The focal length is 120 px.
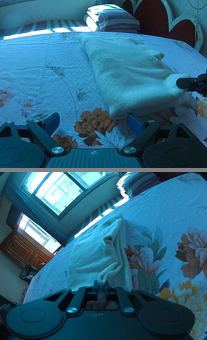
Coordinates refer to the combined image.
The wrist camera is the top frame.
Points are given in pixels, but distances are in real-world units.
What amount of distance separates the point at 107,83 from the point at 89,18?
1.47 metres

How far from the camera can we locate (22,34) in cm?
105.1

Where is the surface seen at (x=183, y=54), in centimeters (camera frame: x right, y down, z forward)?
(40.0, -14.7, 50.1)

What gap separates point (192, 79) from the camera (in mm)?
160

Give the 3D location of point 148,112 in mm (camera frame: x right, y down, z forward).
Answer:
(66, 41, 169)

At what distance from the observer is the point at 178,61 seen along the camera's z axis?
0.40m

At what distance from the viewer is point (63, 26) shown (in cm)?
133.2

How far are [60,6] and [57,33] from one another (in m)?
1.44

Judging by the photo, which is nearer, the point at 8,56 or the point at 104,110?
the point at 104,110

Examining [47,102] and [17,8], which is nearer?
[47,102]

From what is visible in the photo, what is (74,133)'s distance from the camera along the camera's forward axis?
14.4 cm

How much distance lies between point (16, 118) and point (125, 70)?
0.19m

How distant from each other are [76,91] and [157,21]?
54.21 inches

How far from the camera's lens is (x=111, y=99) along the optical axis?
170 millimetres

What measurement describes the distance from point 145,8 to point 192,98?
4.773 feet

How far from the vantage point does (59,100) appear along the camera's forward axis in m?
0.18

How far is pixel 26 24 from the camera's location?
1.36m

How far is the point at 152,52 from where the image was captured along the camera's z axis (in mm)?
291

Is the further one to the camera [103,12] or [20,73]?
[103,12]

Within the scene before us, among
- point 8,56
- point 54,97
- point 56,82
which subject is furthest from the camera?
point 8,56

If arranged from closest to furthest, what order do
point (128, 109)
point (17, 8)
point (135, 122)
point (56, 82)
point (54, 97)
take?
point (135, 122) < point (128, 109) < point (54, 97) < point (56, 82) < point (17, 8)

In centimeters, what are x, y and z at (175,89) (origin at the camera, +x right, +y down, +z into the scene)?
(12.5, 0.9, 18.7)

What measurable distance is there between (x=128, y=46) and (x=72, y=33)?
9.71 inches
